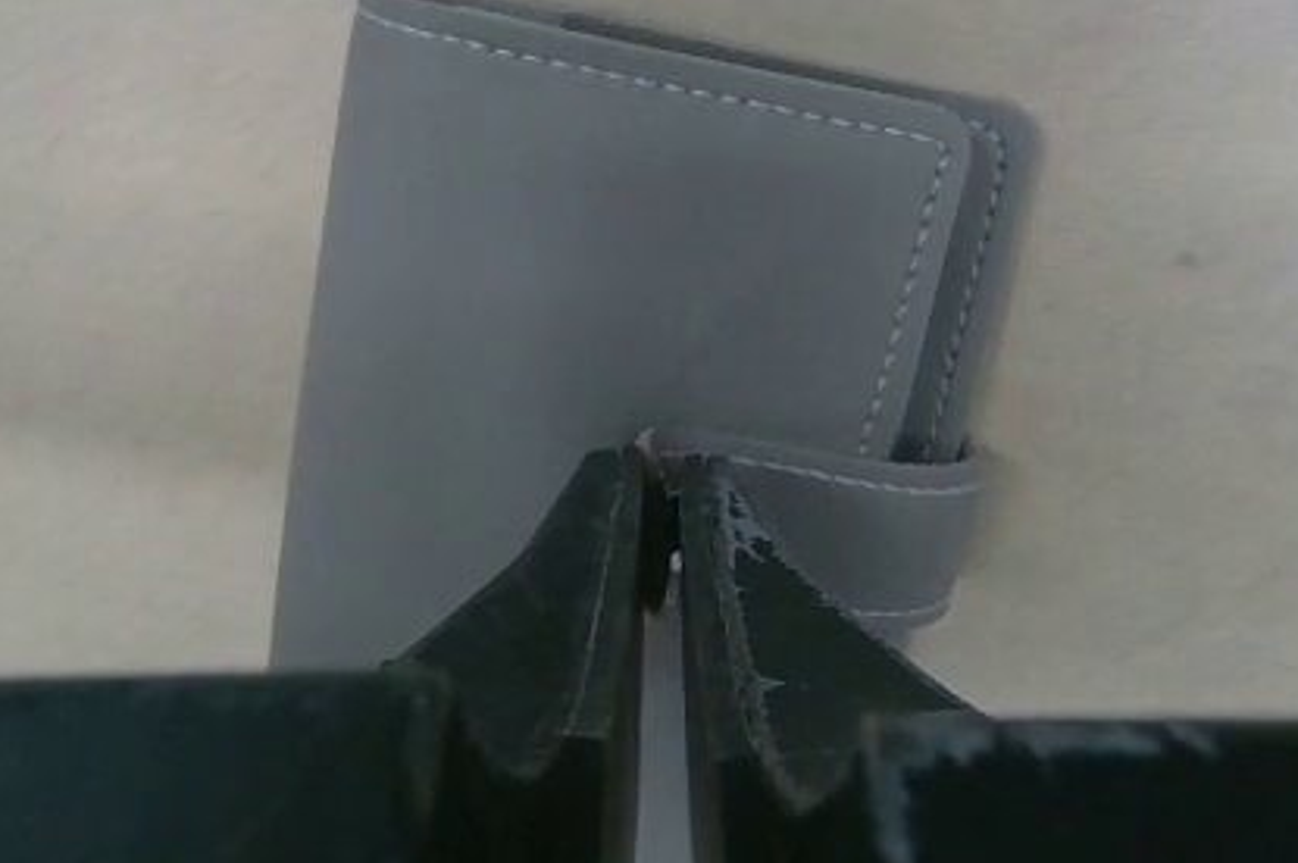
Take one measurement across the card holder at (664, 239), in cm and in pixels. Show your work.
Actual size ≈ 8.6 cm
Edge pixels: (310, 319), (966, 413)
Size in pixels = √((966 − 310)² + (413 − 319)²) = 663 px
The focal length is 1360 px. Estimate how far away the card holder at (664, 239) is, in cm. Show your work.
Depth = focal length × actual size / size in pixels = 1360 × 8.6 / 663 = 17.6 cm
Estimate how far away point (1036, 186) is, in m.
0.160
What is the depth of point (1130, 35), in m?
0.154
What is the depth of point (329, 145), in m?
0.181
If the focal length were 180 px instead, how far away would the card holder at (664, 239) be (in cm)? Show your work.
Depth = focal length × actual size / size in pixels = 180 × 8.6 / 663 = 2.3 cm
